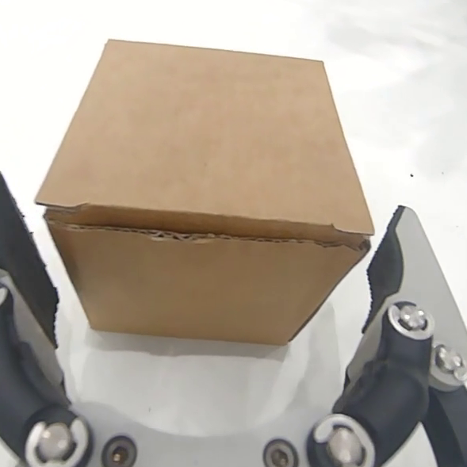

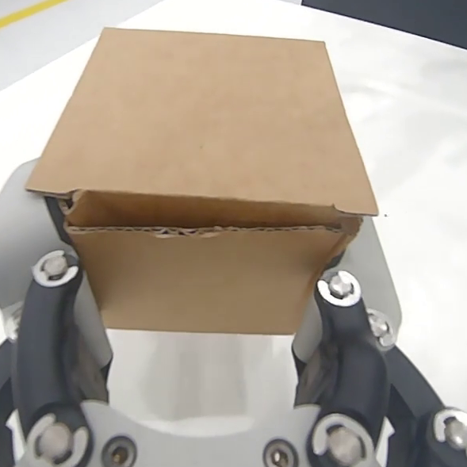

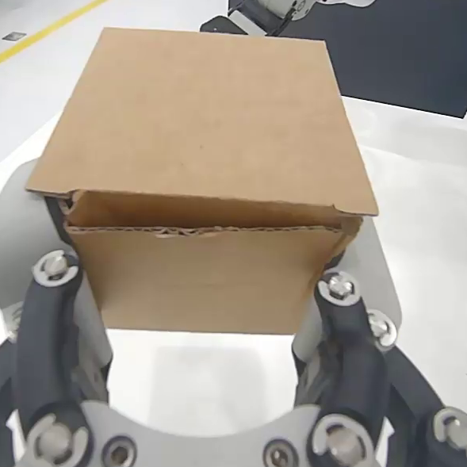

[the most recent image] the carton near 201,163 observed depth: 9.7 centimetres
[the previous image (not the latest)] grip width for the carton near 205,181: 8.5 centimetres
